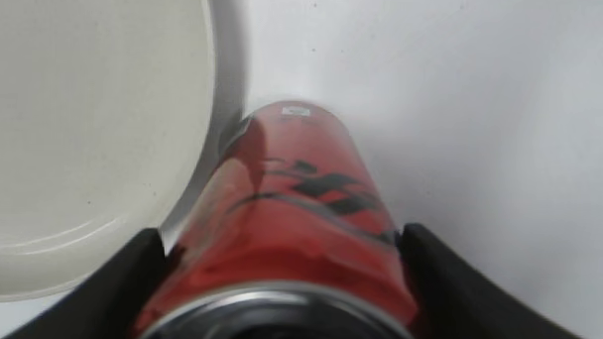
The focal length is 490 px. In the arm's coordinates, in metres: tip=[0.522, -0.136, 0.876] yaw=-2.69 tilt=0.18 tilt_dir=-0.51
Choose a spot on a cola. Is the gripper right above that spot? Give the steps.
Cola: at (296, 217)
Where the gripper would land: (283, 267)
Gap right in the picture ≈ 0.005 m
Gap up in the picture ≈ 0.023 m
Picture right, in the arm's axes = (cos(yaw), sin(yaw)) = (cos(-2.69), sin(-2.69)) = (-0.900, -0.436)
Picture up, in the arm's axes = (-sin(yaw), cos(yaw)) = (0.436, -0.900)
Move = gap right × picture right + gap up × picture up = 0.005 × (-0.900, -0.436) + 0.023 × (0.436, -0.900) = (0.006, -0.023) m
New position = tip + move = (0.522, -0.136) + (0.006, -0.023) = (0.528, -0.159) m
Distance to move = √(0.006² + (-0.023)²) = 0.024 m
Lined up (within 0.02 m)? 0.024 ≥ 0.02, so no
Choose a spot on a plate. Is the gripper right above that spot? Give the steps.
Plate: at (77, 95)
Where the gripper would land: (283, 267)
Gap right in the picture ≈ -0.092 m
Gap up in the picture ≈ 0.029 m
Picture right, in the arm's axes = (cos(yaw), sin(yaw)) = (cos(-2.69), sin(-2.69)) = (-0.900, -0.436)
Picture up, in the arm's axes = (-sin(yaw), cos(yaw)) = (0.436, -0.900)
Move = gap right × picture right + gap up × picture up = -0.092 × (-0.900, -0.436) + 0.029 × (0.436, -0.900) = (0.095, 0.014) m
New position = tip + move = (0.522, -0.136) + (0.095, 0.014) = (0.617, -0.122) m
Distance to move = √(0.095² + 0.014²) = 0.096 m
Lined up (within 0.02 m)? 0.096 ≥ 0.02, so no
